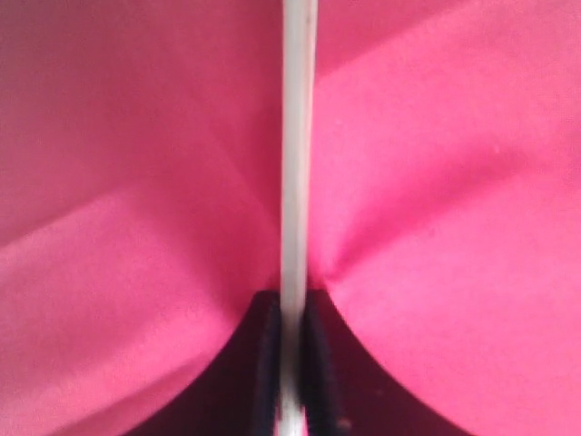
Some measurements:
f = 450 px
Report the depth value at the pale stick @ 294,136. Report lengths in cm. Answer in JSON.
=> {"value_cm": 11.0}
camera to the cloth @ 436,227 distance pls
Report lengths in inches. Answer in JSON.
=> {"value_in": 4.6}
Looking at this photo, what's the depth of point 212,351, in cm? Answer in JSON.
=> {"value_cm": 12.3}
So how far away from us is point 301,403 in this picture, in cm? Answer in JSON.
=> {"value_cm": 9.1}
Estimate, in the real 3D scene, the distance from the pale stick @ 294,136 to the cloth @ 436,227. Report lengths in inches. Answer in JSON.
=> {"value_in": 1.7}
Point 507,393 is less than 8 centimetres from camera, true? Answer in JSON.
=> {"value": false}
